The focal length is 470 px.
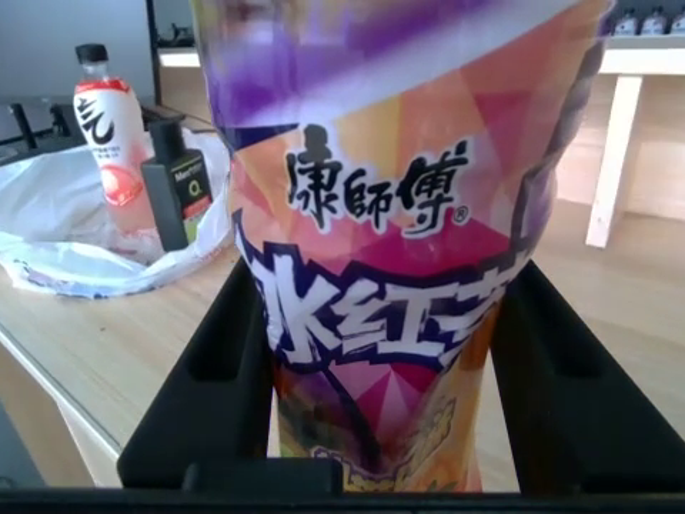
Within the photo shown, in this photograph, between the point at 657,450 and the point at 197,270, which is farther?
the point at 197,270

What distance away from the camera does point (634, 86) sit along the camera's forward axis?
0.386 metres

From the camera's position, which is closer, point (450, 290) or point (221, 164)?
point (450, 290)

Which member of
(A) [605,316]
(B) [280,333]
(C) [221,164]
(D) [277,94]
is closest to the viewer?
(D) [277,94]

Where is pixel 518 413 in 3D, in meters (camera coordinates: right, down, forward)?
(0.035, 0.031, 0.092)

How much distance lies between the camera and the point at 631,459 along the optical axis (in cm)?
6.5

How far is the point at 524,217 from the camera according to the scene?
74 mm

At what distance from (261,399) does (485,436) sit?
0.221 meters

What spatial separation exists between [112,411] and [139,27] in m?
0.712

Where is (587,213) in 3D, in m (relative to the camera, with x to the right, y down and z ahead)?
(0.274, -0.048, 0.518)

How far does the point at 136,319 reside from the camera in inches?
16.27

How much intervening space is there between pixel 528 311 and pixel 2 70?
1200 mm

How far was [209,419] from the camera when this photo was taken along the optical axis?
0.074 meters

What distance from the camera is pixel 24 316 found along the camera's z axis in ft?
1.417

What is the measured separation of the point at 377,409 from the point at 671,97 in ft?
1.626

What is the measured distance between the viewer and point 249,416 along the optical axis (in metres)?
0.078

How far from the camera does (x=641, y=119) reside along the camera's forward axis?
17.30 inches

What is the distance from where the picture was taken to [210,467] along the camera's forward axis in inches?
2.50

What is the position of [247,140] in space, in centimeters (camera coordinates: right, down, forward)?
(-1.4, -1.7, 6.9)

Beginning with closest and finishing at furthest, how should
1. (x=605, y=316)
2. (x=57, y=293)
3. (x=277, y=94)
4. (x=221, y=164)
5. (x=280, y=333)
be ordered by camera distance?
1. (x=277, y=94)
2. (x=280, y=333)
3. (x=605, y=316)
4. (x=57, y=293)
5. (x=221, y=164)

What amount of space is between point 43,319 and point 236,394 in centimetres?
43.0
